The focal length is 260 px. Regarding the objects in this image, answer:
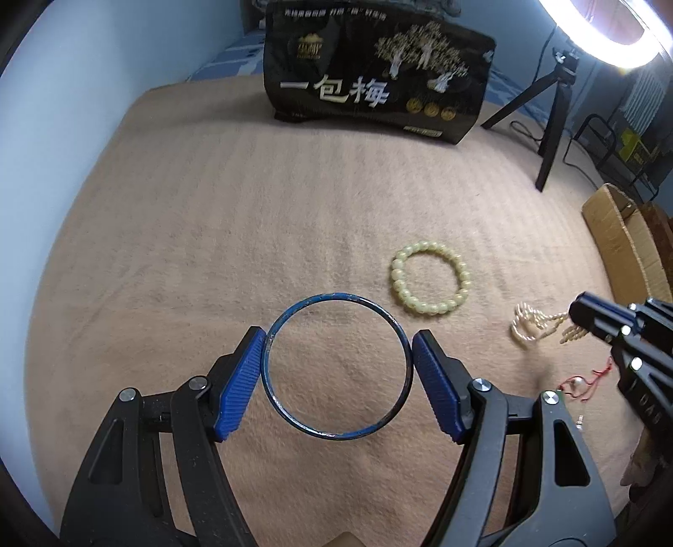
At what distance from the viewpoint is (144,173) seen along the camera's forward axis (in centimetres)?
20.5

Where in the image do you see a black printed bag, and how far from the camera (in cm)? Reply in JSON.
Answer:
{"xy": [379, 80], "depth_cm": 21.2}

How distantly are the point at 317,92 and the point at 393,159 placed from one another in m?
0.106

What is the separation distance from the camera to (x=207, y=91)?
0.289 meters

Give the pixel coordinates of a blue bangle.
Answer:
(335, 431)

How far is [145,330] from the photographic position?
0.138 metres

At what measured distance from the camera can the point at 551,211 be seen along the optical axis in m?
0.236

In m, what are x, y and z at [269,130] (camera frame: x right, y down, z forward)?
(-0.072, -0.145, 0.245)

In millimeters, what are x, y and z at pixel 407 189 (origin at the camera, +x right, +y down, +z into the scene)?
(62, -66, 217)

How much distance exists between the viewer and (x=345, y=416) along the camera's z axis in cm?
13.0

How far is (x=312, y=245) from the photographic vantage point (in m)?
0.181

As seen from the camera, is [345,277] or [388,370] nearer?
[388,370]

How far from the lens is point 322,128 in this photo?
25.2cm

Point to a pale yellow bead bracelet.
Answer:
(429,305)

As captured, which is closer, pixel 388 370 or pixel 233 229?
pixel 388 370

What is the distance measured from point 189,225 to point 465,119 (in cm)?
29.7

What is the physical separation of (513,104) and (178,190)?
1.429 feet

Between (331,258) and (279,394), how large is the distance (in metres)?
0.095

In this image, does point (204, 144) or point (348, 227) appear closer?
point (348, 227)

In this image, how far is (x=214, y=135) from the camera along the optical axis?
23.8cm

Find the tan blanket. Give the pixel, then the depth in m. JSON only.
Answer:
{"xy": [210, 232], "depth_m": 0.179}
